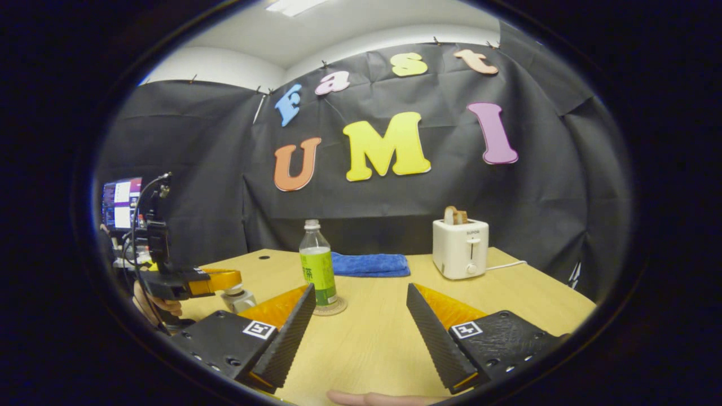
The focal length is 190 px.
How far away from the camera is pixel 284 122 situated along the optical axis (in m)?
1.044

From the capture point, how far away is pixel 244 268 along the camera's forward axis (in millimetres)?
596

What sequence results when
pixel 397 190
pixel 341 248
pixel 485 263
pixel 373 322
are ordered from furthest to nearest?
1. pixel 341 248
2. pixel 397 190
3. pixel 485 263
4. pixel 373 322

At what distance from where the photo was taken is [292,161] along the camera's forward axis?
957 millimetres

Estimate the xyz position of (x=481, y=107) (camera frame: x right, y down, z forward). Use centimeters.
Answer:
(47.2, -45.2, 49.5)

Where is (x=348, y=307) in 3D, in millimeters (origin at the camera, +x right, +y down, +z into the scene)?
(-34, 249, 344)

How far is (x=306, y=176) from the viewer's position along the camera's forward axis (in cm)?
90.3

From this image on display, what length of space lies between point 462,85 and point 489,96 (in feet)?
0.474

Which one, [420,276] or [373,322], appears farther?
[420,276]

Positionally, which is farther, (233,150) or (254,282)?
(233,150)

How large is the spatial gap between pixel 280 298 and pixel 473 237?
16.76 inches

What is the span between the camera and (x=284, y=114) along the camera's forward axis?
105.6 centimetres

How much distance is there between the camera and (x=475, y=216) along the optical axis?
57.8 cm

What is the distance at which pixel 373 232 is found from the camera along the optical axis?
2.425 ft

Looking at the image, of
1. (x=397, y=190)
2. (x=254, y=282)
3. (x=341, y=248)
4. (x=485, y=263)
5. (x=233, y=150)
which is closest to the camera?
(x=485, y=263)

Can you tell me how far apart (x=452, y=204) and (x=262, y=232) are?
3.587ft

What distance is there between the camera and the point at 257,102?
3.868ft

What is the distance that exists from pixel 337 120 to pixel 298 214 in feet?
1.975

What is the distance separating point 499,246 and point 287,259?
0.907m

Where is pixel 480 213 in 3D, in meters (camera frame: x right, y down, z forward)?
(0.431, 0.026, 0.569)

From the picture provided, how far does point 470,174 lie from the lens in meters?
0.564

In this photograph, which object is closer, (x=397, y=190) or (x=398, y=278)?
(x=398, y=278)

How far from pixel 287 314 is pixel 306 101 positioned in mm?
1314
